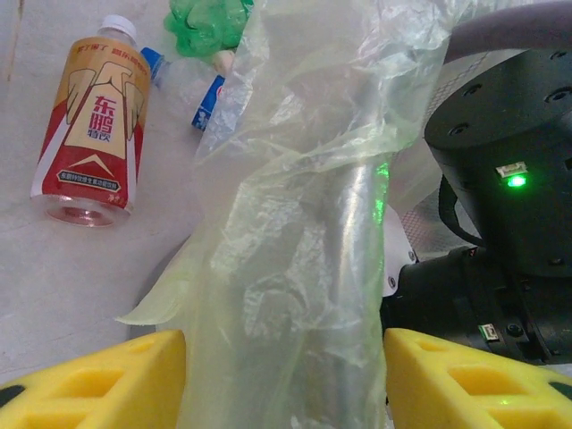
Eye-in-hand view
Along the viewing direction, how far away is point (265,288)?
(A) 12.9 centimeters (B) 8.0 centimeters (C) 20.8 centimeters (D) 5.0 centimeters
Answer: B
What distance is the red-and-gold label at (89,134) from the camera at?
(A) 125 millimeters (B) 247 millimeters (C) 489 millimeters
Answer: B
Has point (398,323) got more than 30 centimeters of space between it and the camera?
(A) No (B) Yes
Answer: A
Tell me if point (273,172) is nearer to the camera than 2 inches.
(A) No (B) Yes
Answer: A
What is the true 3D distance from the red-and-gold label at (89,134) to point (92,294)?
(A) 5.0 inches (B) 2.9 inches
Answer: A
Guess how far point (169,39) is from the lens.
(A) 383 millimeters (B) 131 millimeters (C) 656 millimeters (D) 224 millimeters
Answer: A
